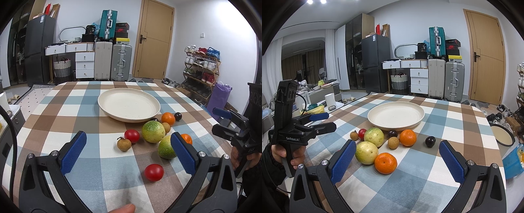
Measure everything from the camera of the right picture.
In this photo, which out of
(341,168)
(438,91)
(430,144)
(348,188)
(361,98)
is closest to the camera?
(341,168)

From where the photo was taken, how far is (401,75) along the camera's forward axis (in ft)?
6.763

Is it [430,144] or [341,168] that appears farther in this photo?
[430,144]

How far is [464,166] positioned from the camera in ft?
0.196

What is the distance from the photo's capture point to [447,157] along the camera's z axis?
3.34 inches

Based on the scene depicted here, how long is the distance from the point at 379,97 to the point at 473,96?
89.83 inches

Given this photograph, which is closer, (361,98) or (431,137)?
(431,137)

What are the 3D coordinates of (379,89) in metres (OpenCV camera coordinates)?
(-0.465, -0.598, 2.417)

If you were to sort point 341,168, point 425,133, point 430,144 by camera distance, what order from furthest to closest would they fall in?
point 425,133 > point 430,144 > point 341,168

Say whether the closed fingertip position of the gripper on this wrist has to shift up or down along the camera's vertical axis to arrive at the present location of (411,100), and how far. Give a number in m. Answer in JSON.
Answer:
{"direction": "up", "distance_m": 0.111}

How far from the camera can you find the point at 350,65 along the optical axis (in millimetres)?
2663

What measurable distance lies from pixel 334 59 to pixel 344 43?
797mm

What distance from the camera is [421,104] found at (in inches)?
19.34

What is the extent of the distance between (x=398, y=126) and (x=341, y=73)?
3625 mm

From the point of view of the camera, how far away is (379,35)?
1.811 m

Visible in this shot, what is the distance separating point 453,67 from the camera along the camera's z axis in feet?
4.709

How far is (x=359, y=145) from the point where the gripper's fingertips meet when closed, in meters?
0.099

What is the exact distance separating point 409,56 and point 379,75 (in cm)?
84.6

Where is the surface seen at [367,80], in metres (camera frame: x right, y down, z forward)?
(-0.787, -0.872, 2.467)

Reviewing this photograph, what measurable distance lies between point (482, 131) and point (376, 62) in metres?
2.373

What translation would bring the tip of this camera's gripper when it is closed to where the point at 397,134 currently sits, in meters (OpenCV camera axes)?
(-0.002, 0.022, 0.142)

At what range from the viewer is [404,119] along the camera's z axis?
36.4cm

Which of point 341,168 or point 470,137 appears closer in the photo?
point 341,168

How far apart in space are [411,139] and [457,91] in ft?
5.799

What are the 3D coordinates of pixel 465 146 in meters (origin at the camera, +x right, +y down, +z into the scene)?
(0.182, 0.089, 0.217)

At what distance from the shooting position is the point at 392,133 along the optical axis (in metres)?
0.266

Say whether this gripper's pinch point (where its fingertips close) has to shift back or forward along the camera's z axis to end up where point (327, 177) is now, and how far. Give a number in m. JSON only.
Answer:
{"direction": "back", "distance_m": 0.082}
